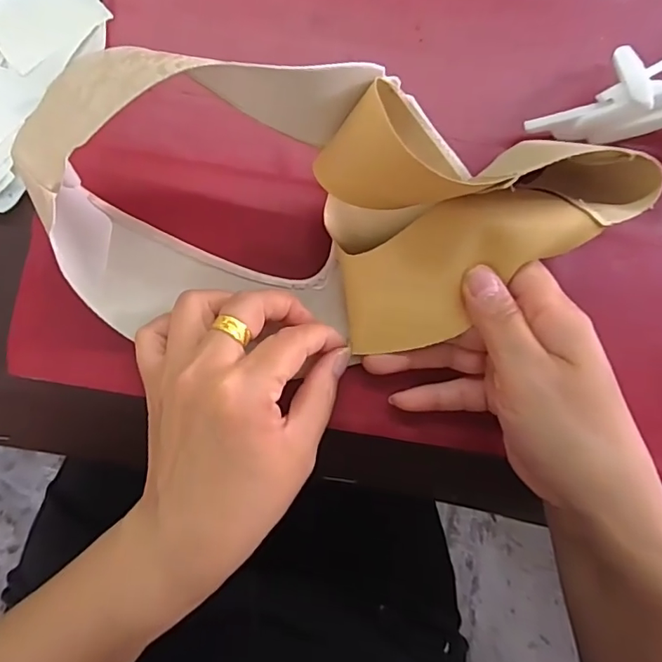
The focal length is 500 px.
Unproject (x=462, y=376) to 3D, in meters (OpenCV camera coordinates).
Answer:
(0.065, 0.020, 0.276)

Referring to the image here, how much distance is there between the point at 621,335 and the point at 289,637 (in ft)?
0.947

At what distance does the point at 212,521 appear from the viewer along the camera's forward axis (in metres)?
0.209

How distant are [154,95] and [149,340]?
13.7 cm

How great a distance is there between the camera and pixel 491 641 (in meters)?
0.854

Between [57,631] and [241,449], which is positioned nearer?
[241,449]

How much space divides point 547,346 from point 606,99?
0.510ft

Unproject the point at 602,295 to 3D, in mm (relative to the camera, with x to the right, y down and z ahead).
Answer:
(151, -24, 307)

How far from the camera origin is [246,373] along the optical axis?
0.687 ft

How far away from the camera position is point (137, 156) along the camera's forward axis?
10.13 inches

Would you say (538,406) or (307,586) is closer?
(538,406)

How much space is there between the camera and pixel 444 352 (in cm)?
26.8

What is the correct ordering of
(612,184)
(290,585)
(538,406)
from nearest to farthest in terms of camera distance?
(538,406) → (612,184) → (290,585)

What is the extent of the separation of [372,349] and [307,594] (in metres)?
0.223

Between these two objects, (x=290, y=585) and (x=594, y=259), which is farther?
(x=290, y=585)

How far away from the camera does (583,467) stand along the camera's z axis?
21.9 cm

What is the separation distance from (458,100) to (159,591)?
29.3 cm

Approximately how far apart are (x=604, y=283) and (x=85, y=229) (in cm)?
28.7

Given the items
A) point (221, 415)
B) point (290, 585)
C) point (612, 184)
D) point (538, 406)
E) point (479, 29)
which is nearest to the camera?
point (221, 415)

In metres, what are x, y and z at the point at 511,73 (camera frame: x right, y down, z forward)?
(0.107, -0.157, 0.299)

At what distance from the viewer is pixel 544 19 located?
30.3 centimetres

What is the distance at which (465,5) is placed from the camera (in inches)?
11.64

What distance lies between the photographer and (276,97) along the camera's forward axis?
21.5 centimetres
